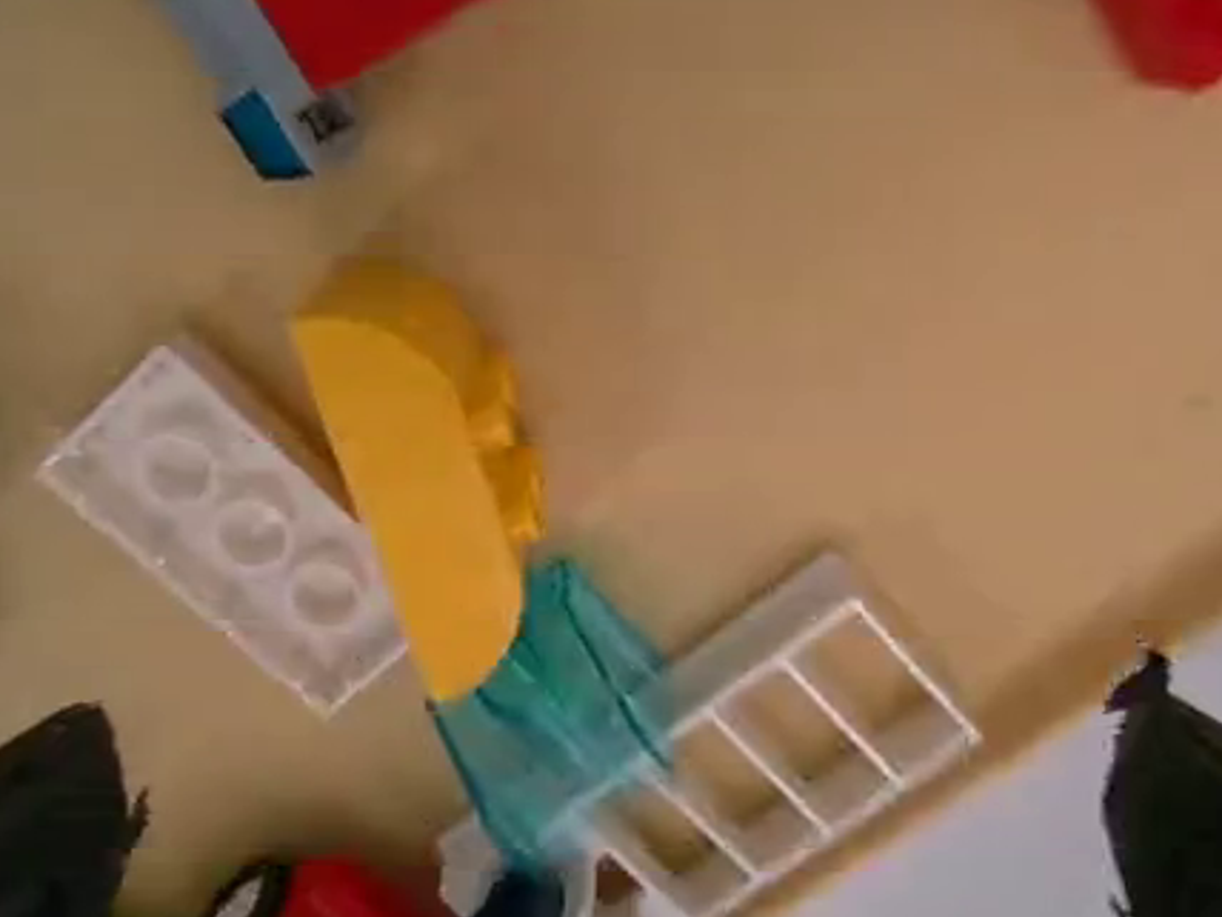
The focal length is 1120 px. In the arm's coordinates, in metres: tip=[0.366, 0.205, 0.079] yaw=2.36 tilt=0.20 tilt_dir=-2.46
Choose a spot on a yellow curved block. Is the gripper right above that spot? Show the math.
Yellow curved block: at (412, 489)
Spot straight below the gripper: (604, 407)
Gap right in the picture ≈ -0.028 m
Gap up in the picture ≈ -0.002 m
Picture right, in the arm's axes = (cos(yaw), sin(yaw)) = (cos(2.36), sin(2.36)) = (-0.710, 0.704)
Picture up, in the arm's axes = (-sin(yaw), cos(yaw)) = (-0.704, -0.710)
Move = gap right × picture right + gap up × picture up = -0.028 × (-0.710, 0.704) + (-0.002) × (-0.704, -0.710) = (0.021, -0.018) m
Goal = tip + move = (0.366, 0.205) + (0.021, -0.018) = (0.387, 0.187) m
Distance to move = √(0.021² + (-0.018)²) = 0.028 m
Lined up (within 0.02 m)? 0.028 ≥ 0.02, so no
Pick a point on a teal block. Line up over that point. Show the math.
Teal block: at (561, 724)
Spot straight below the gripper: (604, 407)
Gap right in the picture ≈ -0.008 m
Gap up in the picture ≈ -0.050 m
Picture right, in the arm's axes = (cos(yaw), sin(yaw)) = (cos(2.36), sin(2.36)) = (-0.710, 0.704)
Picture up, in the arm's axes = (-sin(yaw), cos(yaw)) = (-0.704, -0.710)
Move = gap right × picture right + gap up × picture up = -0.008 × (-0.710, 0.704) + (-0.050) × (-0.704, -0.710) = (0.041, 0.030) m
Goal = tip + move = (0.366, 0.205) + (0.041, 0.030) = (0.407, 0.235) m
Distance to move = √(0.041² + 0.030²) = 0.051 m
Lined up before the move (within 0.02 m)? 0.051 ≥ 0.02, so no
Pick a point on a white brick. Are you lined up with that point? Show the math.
White brick: at (235, 524)
Spot straight below the gripper: (604, 407)
Gap right in the picture ≈ -0.061 m
Gap up in the picture ≈ -0.015 m
Picture right, in the arm's axes = (cos(yaw), sin(yaw)) = (cos(2.36), sin(2.36)) = (-0.710, 0.704)
Picture up, in the arm's axes = (-sin(yaw), cos(yaw)) = (-0.704, -0.710)
Move = gap right × picture right + gap up × picture up = -0.061 × (-0.710, 0.704) + (-0.015) × (-0.704, -0.710) = (0.054, -0.032) m
Goal = tip + move = (0.366, 0.205) + (0.054, -0.032) = (0.420, 0.173) m
Distance to move = √(0.054² + (-0.032)²) = 0.063 m
Lined up (within 0.02 m)? 0.063 ≥ 0.02, so no
